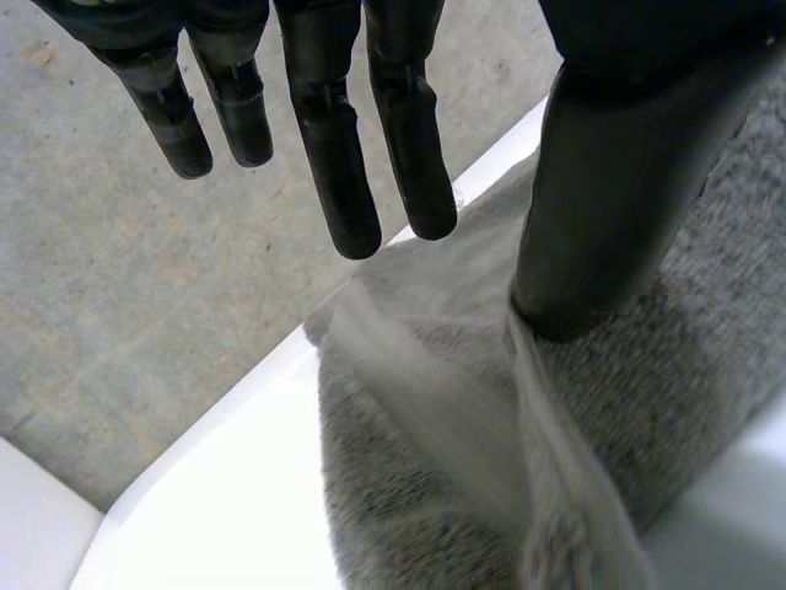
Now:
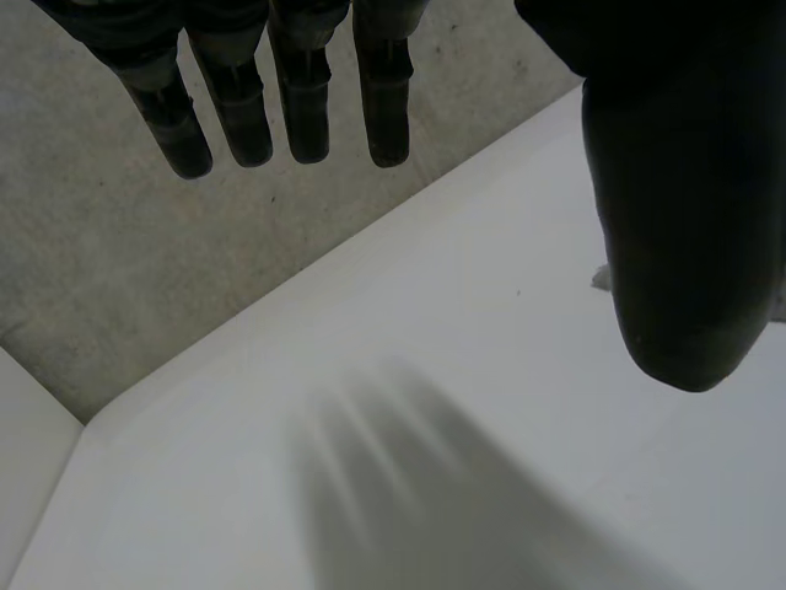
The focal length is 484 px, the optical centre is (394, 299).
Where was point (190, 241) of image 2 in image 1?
[190, 304]
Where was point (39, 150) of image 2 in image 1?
[27, 238]
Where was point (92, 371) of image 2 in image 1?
[108, 456]
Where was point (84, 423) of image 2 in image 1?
[104, 511]
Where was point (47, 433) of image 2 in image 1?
[61, 530]
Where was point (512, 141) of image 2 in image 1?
[507, 144]
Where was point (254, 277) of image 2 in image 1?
[261, 330]
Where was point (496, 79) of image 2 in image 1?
[479, 86]
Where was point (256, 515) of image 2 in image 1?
out of view
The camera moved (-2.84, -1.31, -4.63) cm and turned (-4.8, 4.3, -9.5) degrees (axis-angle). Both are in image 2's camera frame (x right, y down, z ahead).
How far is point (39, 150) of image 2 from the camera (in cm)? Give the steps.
Same point in image 1: (27, 238)
Lens distortion: small
With the camera's turn undone = (27, 238) rotated by (4.8, -4.3, 9.5) degrees = (-22, 123)
Parallax in x = -22 − 39 = -61 px
Pixels from centre = -22 − 394 = -416 px
Depth = (focal length × move right − pixels from centre × move ahead) ÷ parallax = (484 × (-2.84) − (-416) × (-4.63)) ÷ (-61) = (-1374.56 − 1926.08) ÷ (-61) = -3300.64 ÷ (-61) = 54.1 cm
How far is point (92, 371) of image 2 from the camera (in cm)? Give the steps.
Same point in image 1: (108, 456)
Lens distortion: small
With the camera's turn undone = (108, 456) rotated by (4.8, -4.3, 9.5) degrees = (43, 366)
Parallax in x = 43 − 92 = -49 px
Pixels from centre = 43 − 394 = -351 px
Depth = (focal length × move right − pixels from centre × move ahead) ÷ parallax = (484 × (-2.84) − (-351) × (-4.63)) ÷ (-49) = (-1374.56 − 1625.13) ÷ (-49) = -2999.69 ÷ (-49) = 61.2 cm
